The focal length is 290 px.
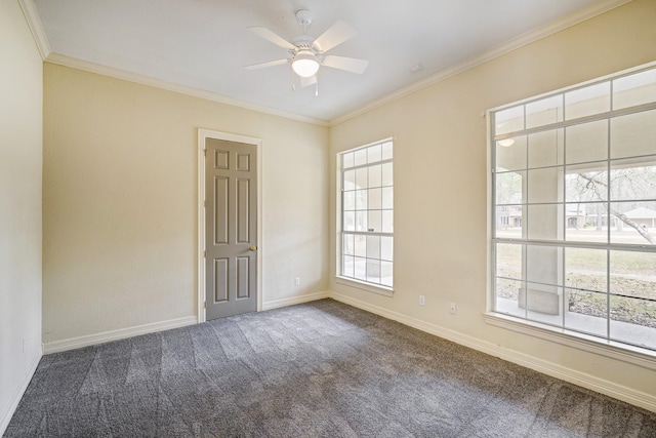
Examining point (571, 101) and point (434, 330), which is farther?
point (434, 330)

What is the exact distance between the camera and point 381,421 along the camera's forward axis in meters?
1.98

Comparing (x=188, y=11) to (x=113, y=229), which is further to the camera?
(x=113, y=229)

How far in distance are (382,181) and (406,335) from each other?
2098 mm

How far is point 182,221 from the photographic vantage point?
369cm

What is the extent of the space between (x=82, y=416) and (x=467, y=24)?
4.21m

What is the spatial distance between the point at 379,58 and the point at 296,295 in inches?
138

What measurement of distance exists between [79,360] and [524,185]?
4572mm

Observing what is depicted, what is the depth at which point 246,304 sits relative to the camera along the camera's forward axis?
4180 mm

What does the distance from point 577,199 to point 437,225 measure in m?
1.28

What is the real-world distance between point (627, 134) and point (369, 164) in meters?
2.78

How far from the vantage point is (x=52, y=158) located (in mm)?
2941

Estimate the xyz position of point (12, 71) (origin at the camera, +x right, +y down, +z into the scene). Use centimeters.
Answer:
(-230, -108, 214)

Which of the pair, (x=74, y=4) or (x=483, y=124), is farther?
(x=483, y=124)

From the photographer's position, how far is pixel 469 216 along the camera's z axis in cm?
311

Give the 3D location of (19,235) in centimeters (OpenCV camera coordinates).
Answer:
(-237, 13, 225)

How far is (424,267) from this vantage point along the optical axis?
3537mm

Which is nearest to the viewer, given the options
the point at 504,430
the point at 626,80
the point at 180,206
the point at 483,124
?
the point at 504,430

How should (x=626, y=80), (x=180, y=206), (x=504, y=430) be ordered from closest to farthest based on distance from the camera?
(x=504, y=430) < (x=626, y=80) < (x=180, y=206)

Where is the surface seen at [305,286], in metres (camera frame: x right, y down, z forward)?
(-0.36, 1.11, 4.82)

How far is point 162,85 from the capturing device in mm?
3541

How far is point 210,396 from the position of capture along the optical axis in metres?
2.26

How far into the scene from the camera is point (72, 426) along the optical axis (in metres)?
1.93
